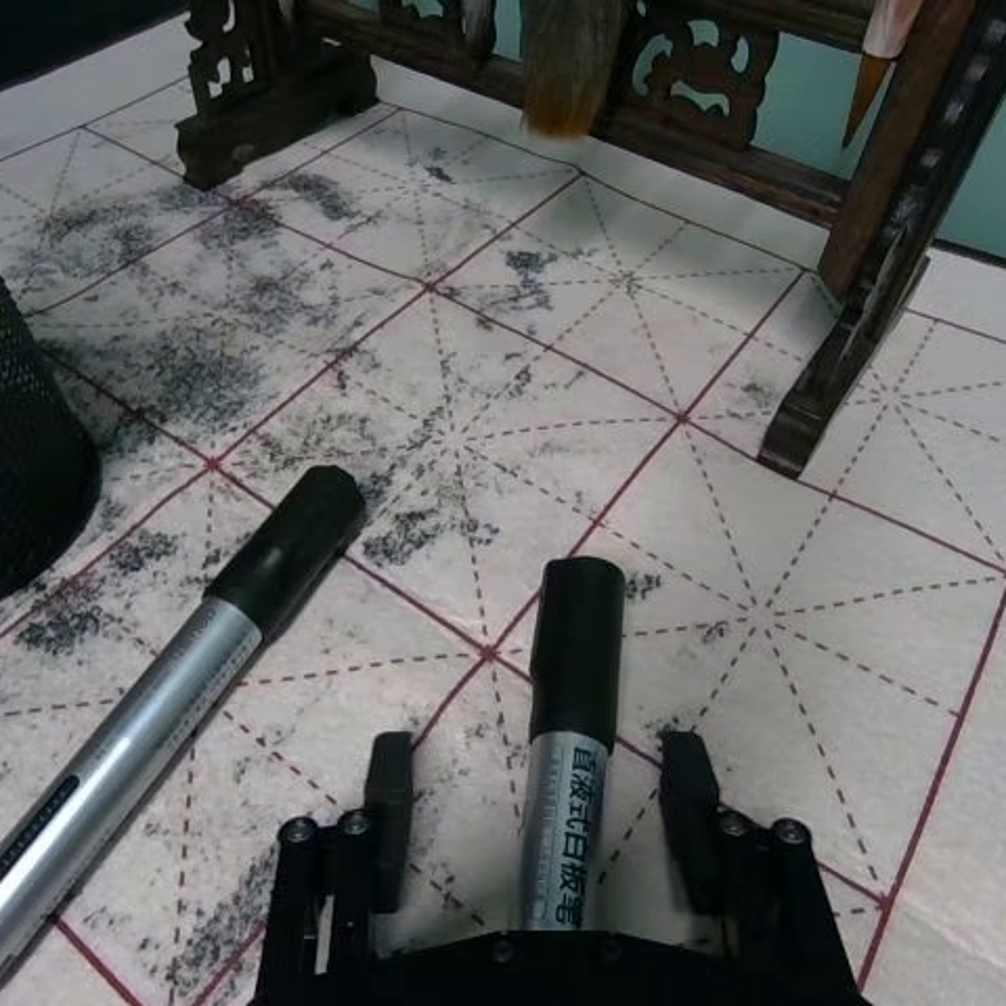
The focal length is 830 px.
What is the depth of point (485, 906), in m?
0.169
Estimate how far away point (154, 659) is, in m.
0.202
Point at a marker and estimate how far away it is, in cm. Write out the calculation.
Location: (256, 596)
Edges: (103, 722), (161, 770)
Apparent size = sqrt((161 - 103)^2 + (770 - 722)^2) = 75 px
True size ≈ 1.6 cm
Distance = focal length * true size / apparent size = 830 * 1.6 / 75 = 17.7 cm
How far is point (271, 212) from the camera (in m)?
0.323
